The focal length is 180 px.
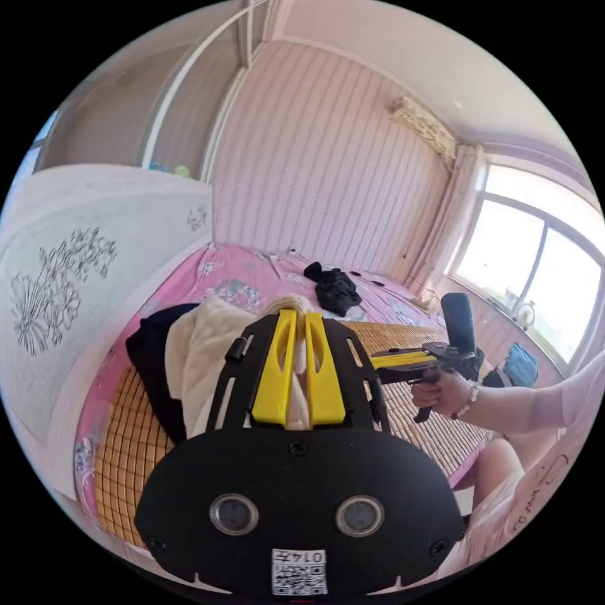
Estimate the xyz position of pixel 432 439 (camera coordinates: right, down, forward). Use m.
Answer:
(0.439, 0.454, 0.417)

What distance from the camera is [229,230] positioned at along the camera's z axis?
1.477 m

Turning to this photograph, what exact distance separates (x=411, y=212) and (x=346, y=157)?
3.308 ft

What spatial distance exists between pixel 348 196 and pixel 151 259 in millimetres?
1695

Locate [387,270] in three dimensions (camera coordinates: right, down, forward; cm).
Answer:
(105.1, -49.5, 210.1)

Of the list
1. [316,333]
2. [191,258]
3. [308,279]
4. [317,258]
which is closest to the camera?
[316,333]

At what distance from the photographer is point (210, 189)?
3.814 ft

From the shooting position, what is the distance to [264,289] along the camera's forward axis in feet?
3.324

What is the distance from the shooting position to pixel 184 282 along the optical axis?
85.3 centimetres

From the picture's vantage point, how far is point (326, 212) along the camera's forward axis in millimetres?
1585

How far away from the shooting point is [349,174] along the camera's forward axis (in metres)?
1.392

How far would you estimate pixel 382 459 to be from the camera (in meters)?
0.041

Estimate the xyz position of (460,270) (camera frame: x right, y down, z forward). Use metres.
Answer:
(1.989, -0.489, 1.730)

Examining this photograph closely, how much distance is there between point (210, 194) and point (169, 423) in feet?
5.288

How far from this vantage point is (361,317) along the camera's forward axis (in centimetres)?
104.8

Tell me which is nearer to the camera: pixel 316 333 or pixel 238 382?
pixel 238 382

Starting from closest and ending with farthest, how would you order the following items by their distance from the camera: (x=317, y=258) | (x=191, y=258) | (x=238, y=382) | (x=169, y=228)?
(x=238, y=382), (x=169, y=228), (x=191, y=258), (x=317, y=258)

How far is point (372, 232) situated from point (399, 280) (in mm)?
802

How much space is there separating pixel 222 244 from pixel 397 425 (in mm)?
1765

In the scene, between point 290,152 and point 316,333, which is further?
point 290,152

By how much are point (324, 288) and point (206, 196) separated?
117.9cm

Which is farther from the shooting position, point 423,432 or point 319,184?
point 319,184

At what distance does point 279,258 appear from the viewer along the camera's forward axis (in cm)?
153.7
